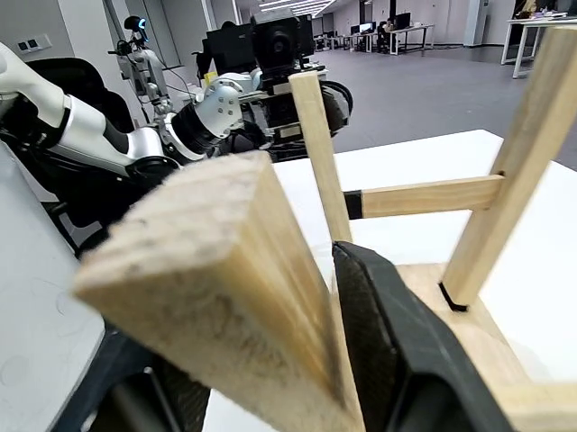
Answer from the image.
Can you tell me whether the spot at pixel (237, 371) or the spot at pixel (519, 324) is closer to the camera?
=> The closer one is the spot at pixel (237, 371).
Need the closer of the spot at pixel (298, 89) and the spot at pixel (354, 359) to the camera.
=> The spot at pixel (354, 359) is the nearer one.
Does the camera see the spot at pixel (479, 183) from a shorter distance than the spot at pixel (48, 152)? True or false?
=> True
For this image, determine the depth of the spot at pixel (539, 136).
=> Its depth is about 169 mm.
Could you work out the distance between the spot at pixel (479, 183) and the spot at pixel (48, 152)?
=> The distance is about 421 mm.
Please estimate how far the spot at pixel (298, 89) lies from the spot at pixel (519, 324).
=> Estimated: 298 mm.
